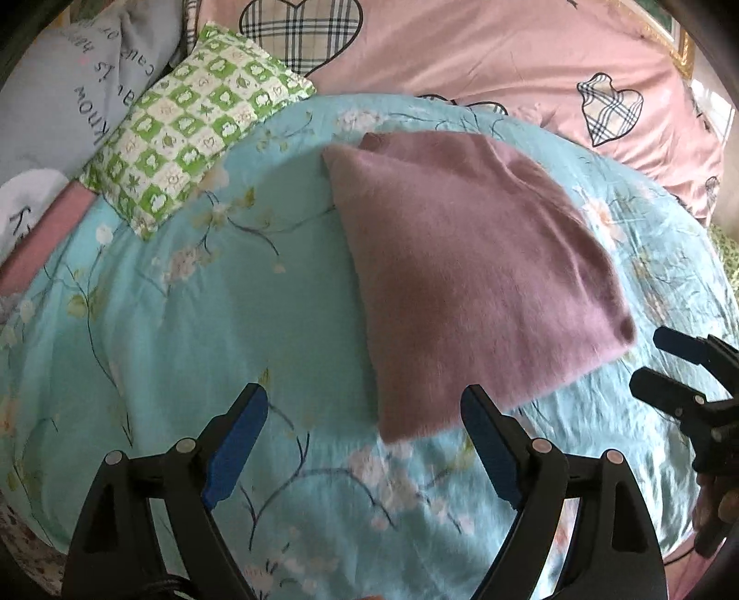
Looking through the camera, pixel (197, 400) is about 0.185 m away.
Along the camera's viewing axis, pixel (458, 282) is 0.178 m out.
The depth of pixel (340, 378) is 0.199 m.
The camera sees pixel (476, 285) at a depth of 0.175 m.
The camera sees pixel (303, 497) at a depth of 0.153 m.
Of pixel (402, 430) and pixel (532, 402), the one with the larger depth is pixel (532, 402).
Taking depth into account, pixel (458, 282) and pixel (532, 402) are 0.114 m apart.
